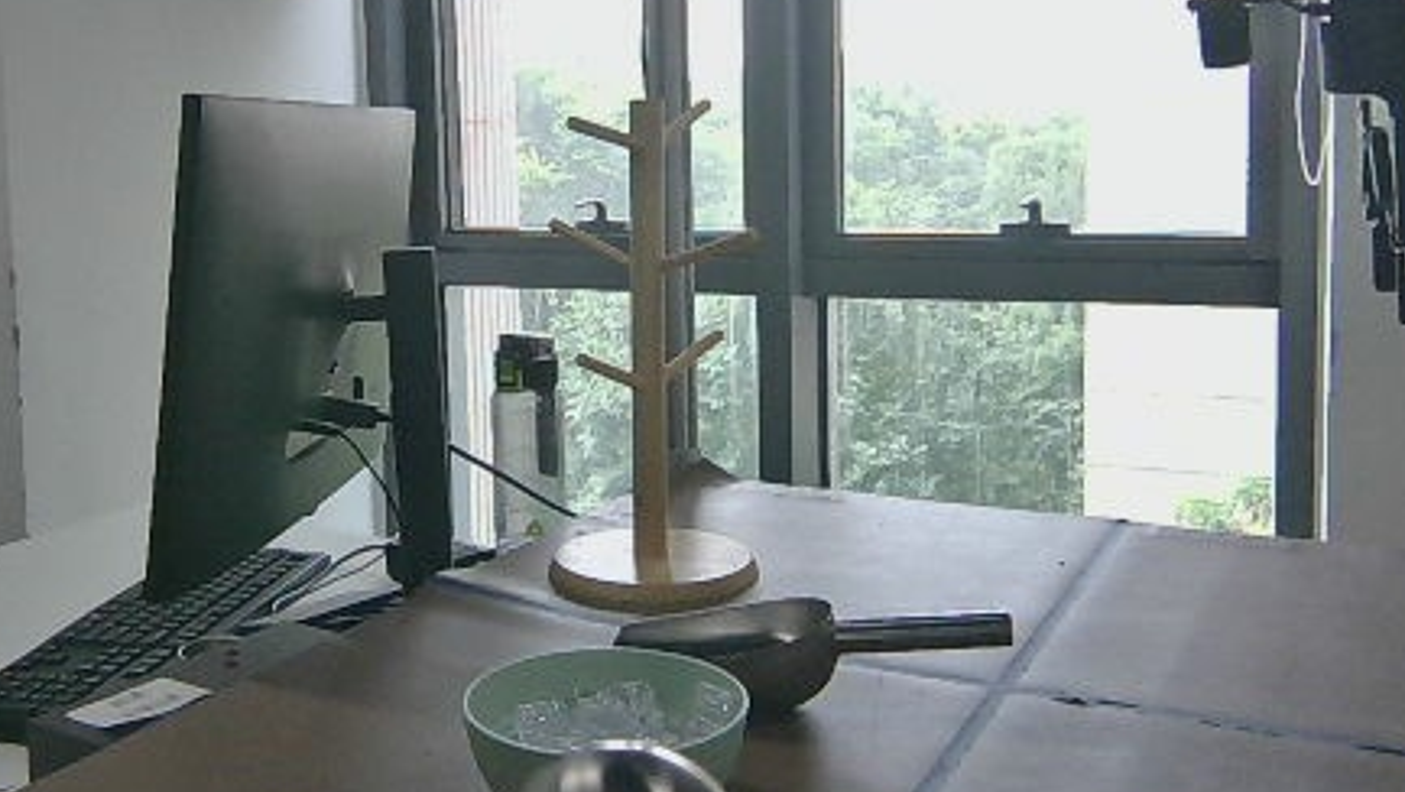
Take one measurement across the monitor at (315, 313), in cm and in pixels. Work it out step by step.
Physical size: about 31.5 cm
Edge pixels: (301, 518), (331, 104)
Apparent size = sqrt((331 - 301)^2 + (518 - 104)^2) = 415 px
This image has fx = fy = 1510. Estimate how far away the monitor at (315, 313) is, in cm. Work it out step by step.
Distance from the camera = focal length * physical size / apparent size = 1510 * 31.5 / 415 = 114.6 cm
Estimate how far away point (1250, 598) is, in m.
1.00
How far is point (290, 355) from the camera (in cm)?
110.0
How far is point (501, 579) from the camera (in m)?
1.10
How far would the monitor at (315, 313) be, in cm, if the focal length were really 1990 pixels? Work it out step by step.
Distance from the camera = focal length * physical size / apparent size = 1990 * 31.5 / 415 = 151.0 cm
